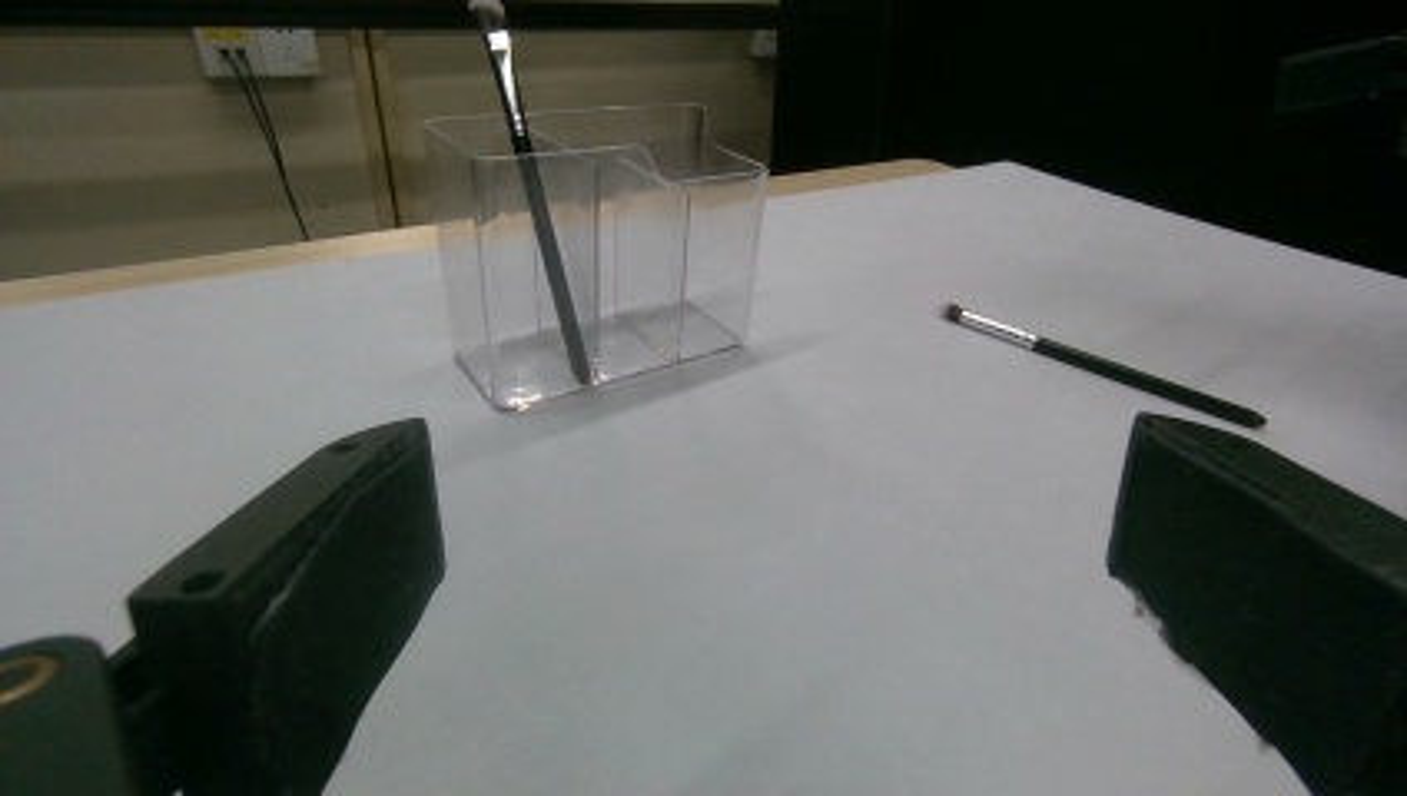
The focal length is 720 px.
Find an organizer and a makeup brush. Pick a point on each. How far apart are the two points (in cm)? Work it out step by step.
Organizer: at (652, 190), depth ≈ 27.2 cm
Makeup brush: at (499, 58), depth ≈ 27.9 cm
Difference across the image ≈ 8.1 cm
Depth difference = 27.9 - 27.2 = 0.7 cm
Straight-line distance = √(difference across the image² + depth difference²) = √(8.1² + 0.7²) = 8.1 cm
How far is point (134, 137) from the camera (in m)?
1.140
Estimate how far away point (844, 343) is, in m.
0.360
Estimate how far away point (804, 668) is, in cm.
19.7
